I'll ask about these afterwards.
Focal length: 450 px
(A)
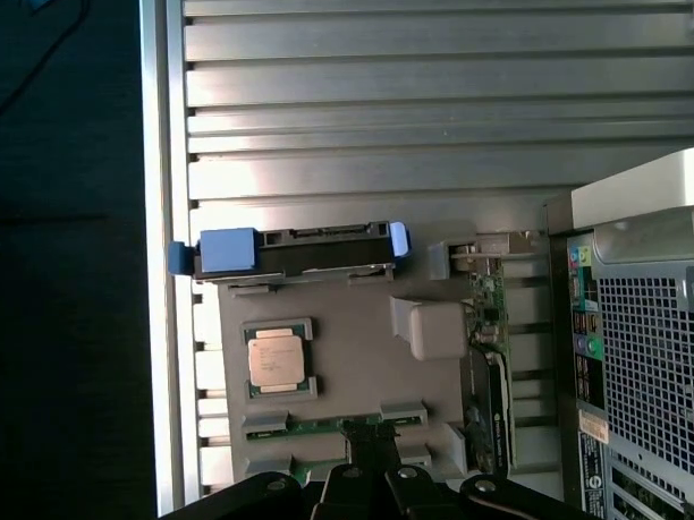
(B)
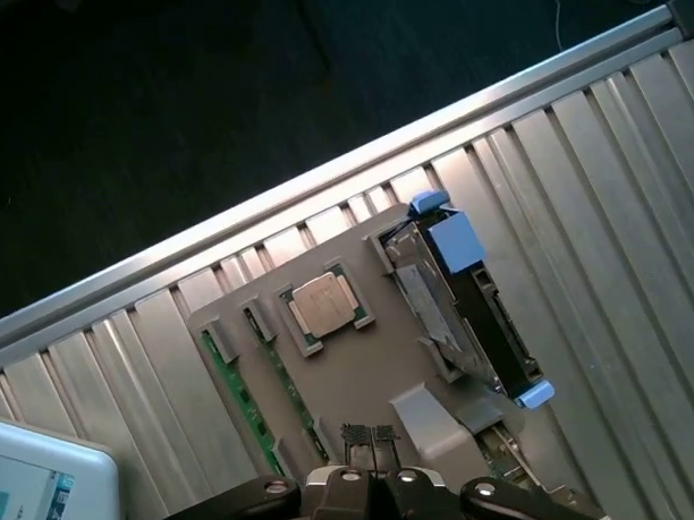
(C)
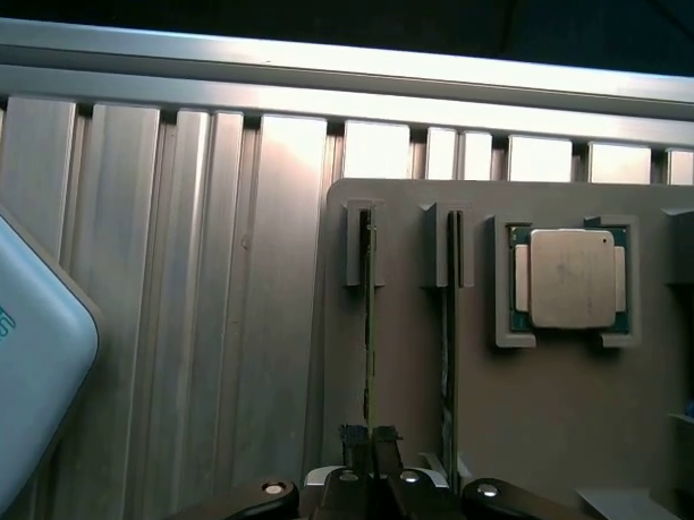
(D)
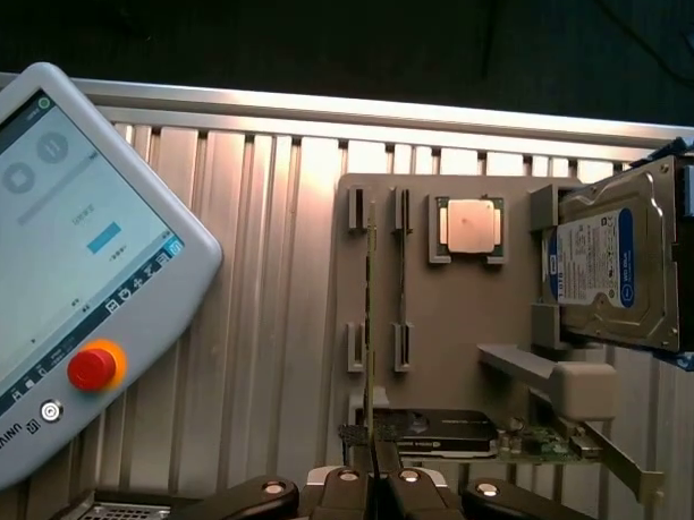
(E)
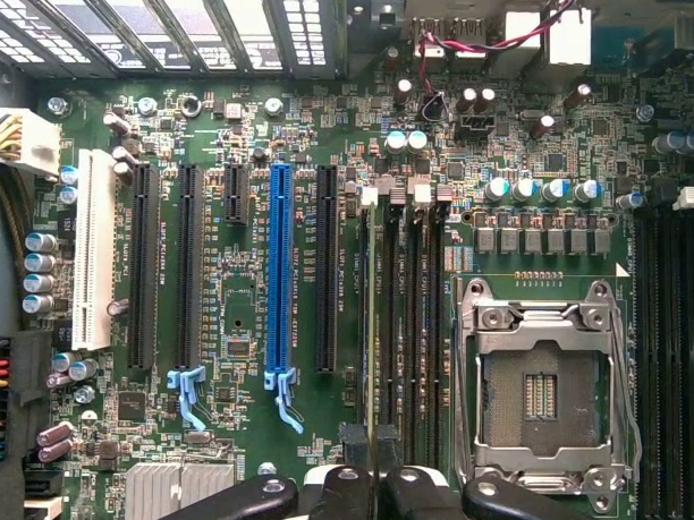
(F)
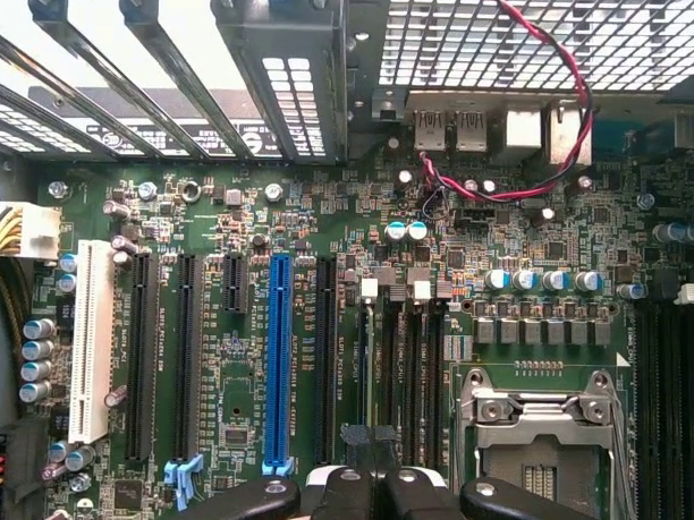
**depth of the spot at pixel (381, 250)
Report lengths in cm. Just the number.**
20

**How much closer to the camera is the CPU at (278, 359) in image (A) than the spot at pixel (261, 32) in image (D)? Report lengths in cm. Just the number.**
91

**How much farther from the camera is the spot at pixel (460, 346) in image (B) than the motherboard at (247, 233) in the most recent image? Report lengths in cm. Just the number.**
5

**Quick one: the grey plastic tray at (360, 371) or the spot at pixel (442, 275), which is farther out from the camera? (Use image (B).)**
grey plastic tray at (360, 371)

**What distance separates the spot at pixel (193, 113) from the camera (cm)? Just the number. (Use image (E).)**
21

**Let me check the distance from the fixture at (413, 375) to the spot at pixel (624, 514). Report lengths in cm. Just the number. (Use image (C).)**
10

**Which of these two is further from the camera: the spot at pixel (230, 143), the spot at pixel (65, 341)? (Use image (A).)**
spot at pixel (65, 341)

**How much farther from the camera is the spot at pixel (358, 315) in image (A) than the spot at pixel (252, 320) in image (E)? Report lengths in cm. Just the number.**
16

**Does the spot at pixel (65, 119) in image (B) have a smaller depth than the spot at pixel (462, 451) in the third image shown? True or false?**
False

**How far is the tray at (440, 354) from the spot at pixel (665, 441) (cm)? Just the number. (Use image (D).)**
21

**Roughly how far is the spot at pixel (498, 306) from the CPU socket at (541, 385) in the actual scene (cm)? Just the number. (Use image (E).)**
4

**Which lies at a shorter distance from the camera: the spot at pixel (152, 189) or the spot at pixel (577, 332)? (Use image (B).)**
spot at pixel (577, 332)

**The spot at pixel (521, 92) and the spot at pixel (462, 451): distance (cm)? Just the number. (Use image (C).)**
17

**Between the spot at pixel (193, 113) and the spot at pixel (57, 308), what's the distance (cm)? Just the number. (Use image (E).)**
11

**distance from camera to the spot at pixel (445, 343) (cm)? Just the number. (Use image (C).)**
19

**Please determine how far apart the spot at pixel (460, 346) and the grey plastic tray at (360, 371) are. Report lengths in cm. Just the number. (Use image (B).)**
13

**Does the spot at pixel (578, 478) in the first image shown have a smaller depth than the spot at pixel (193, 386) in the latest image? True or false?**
False

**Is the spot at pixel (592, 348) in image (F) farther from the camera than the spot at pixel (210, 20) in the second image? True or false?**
False

